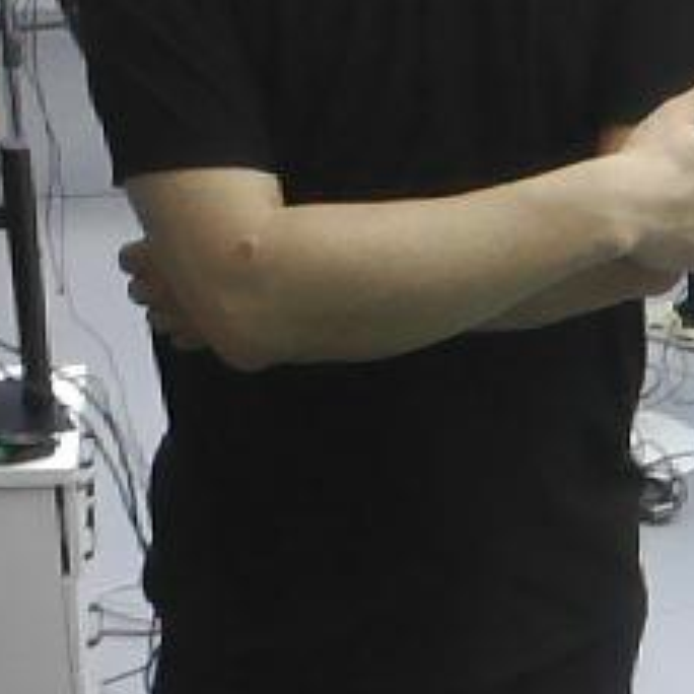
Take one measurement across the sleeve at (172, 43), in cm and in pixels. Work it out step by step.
Physical span ≈ 9.8 cm
Edges: (85, 58), (241, 32)
Apparent span = √((241 − 85)² + (58 − 32)²) = 158 px
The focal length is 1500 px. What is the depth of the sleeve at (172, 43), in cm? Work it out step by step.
Depth = focal length × physical span ÷ apparent span = 1500 × 9.8 ÷ 158 = 93.0 cm
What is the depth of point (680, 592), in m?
3.124
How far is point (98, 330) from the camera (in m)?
3.760
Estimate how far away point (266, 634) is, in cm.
112.5
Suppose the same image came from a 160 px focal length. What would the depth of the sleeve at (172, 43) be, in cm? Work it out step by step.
Depth = focal length × physical span ÷ apparent span = 160 × 9.8 ÷ 158 = 9.9 cm
